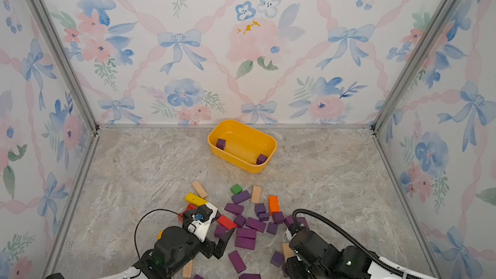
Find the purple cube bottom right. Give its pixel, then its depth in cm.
(278, 258), 86.6 cm
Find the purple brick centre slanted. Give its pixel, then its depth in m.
(252, 223), 0.956 m
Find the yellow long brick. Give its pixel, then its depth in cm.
(196, 199), 100.2 cm
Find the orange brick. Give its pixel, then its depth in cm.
(274, 202), 99.5 cm
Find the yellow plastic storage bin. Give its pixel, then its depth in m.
(244, 143), 1.166 m
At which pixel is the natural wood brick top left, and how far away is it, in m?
(201, 191), 1.025 m
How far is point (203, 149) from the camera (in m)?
1.16
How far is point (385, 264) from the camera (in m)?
0.55
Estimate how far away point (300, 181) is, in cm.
106.7
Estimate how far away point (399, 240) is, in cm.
92.7
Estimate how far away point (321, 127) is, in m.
1.24
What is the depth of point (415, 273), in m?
0.52
